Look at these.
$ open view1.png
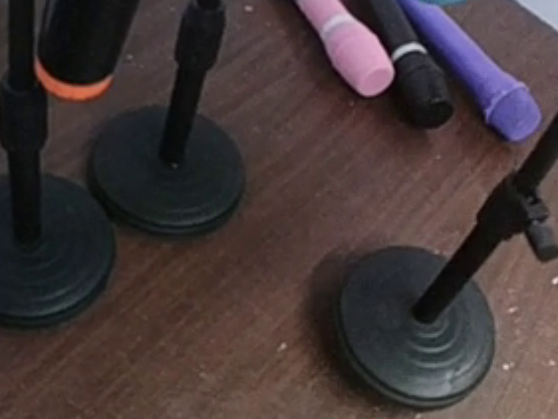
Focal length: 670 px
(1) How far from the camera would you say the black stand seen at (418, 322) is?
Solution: 418 mm
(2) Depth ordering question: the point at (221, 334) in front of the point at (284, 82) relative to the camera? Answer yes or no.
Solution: yes
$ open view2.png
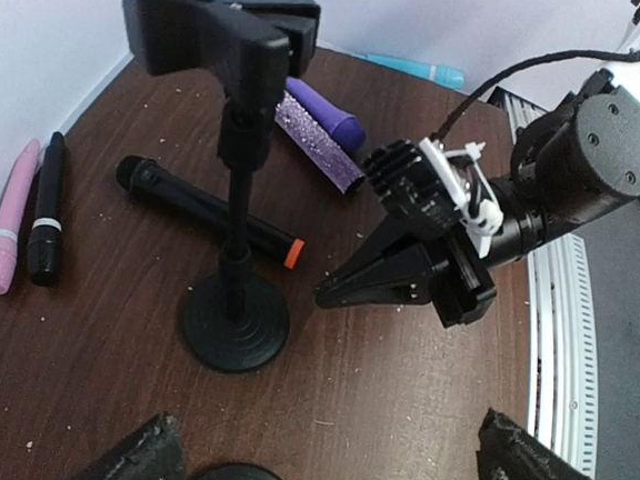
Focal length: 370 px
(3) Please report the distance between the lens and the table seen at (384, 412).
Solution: 348 mm
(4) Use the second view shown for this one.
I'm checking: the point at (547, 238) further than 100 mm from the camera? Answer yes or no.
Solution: yes
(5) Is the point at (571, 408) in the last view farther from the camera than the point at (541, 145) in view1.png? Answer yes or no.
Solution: yes
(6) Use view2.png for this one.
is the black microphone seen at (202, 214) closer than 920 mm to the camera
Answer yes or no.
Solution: yes
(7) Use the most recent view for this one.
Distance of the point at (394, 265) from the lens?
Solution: 217 mm
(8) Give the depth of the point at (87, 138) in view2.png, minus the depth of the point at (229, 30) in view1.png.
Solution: -118 mm
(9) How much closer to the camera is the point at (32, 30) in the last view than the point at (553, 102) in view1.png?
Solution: 320 mm
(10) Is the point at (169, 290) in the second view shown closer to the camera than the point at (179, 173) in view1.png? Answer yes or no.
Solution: yes
